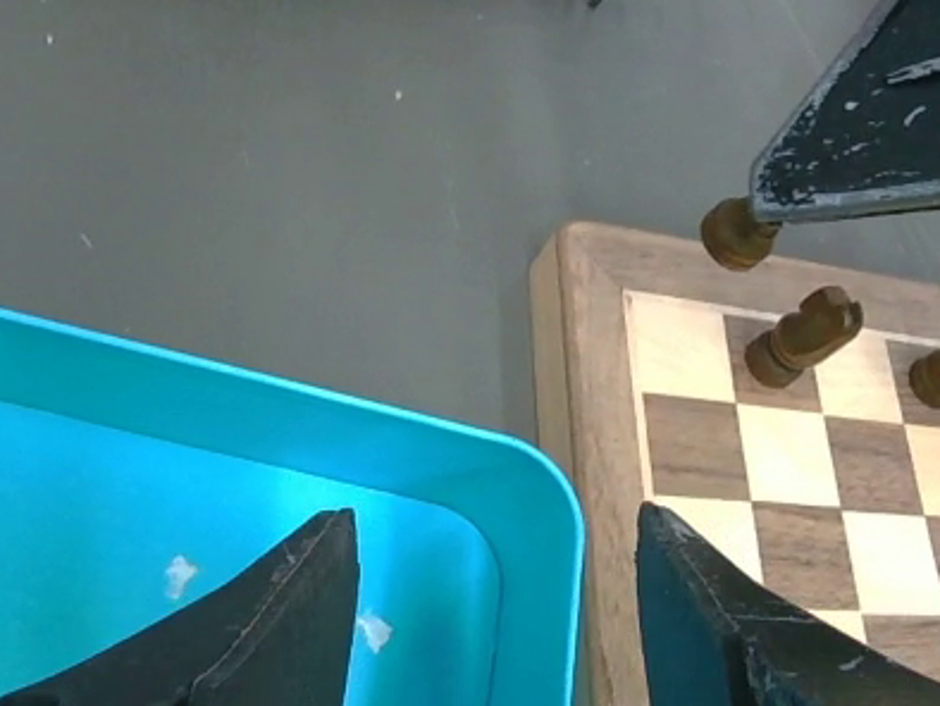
### If you stood in front of the camera, facing it, which way, left or right, would you turn your head to look straight at the board near (938, 535)?
Left.

### The board near (938, 535) would end up on which side, right or left, if the picture were turned through 360°?
Right.

